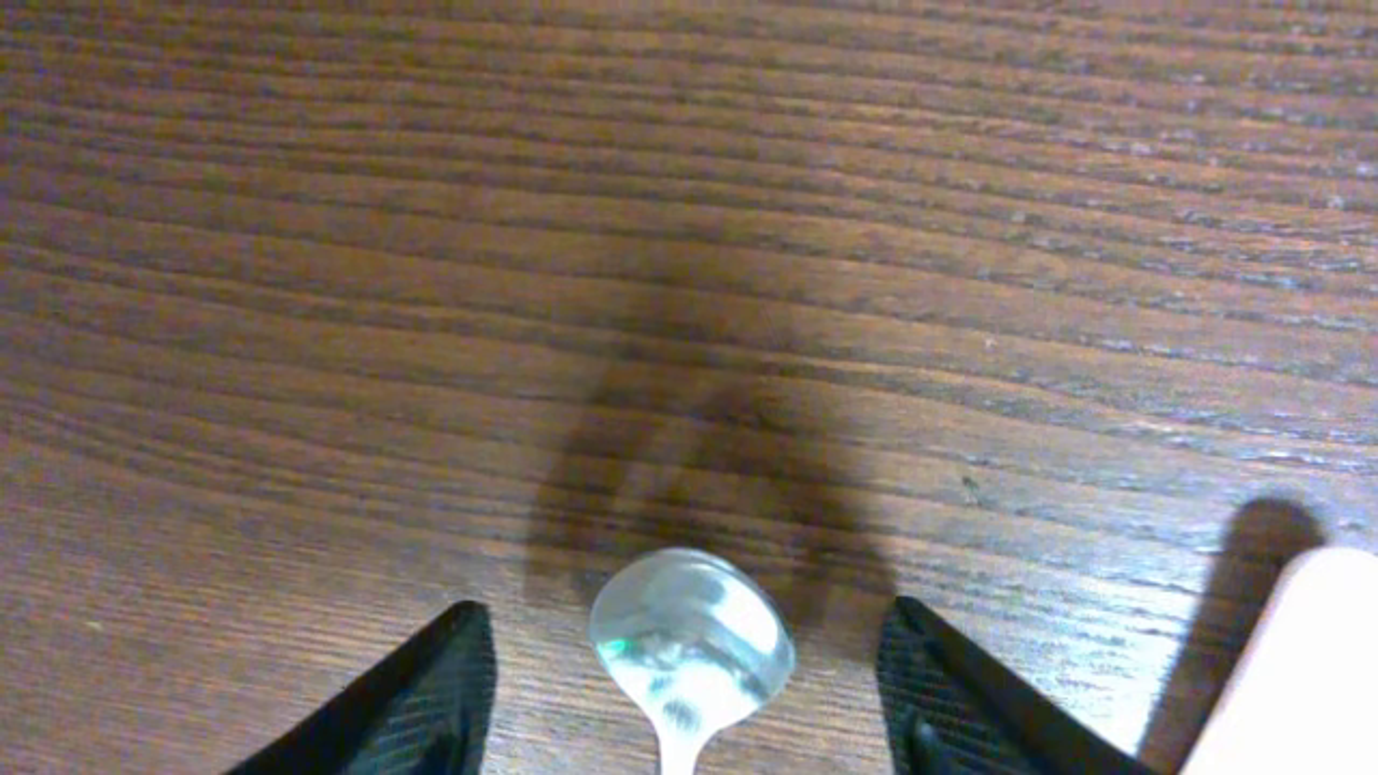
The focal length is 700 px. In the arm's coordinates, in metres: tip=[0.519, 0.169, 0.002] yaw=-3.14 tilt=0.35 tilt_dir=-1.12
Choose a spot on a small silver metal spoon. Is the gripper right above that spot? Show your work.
Small silver metal spoon: at (690, 631)
Spot straight below the gripper: (683, 635)
Error right in the picture ≈ 0.002 m
Error up in the picture ≈ 0.006 m
Picture right, in the arm's axes = (cos(yaw), sin(yaw)) = (cos(-3.14), sin(-3.14)) = (-1.000, -0.002)
Picture up, in the arm's axes = (-sin(yaw), cos(yaw)) = (0.002, -1.000)
Move = error right × picture right + error up × picture up = 0.002 × (-1.000, -0.002) + 0.006 × (0.002, -1.000) = (-0.002, -0.006) m
New position = tip + move = (0.519, 0.169) + (-0.002, -0.006) = (0.517, 0.163) m
Distance to move = √((-0.002)² + (-0.006)²) = 0.006 m
Lined up (within 0.02 m)? 0.006 < 0.02, so yes
